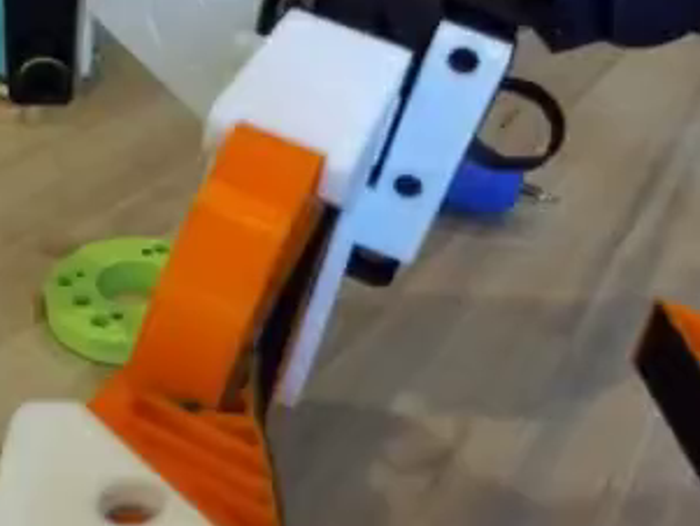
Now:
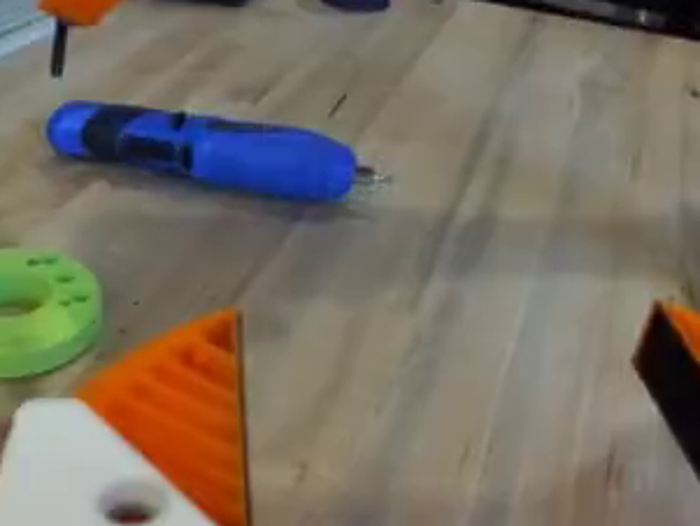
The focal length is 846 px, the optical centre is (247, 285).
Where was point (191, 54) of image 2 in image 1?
hidden
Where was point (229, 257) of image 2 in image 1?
hidden
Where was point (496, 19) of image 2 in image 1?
[685, 49]
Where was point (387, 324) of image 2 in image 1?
[537, 345]
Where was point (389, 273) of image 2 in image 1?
[545, 294]
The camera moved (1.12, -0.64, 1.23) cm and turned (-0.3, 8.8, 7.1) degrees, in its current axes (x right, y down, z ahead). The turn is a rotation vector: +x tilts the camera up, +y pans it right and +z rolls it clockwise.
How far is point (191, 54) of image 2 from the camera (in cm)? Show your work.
In image 1: hidden, so can't triangulate
Depth ~ 75.7 cm
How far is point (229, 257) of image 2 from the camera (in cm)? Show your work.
In image 1: hidden, so can't triangulate
Depth ~ 50.4 cm
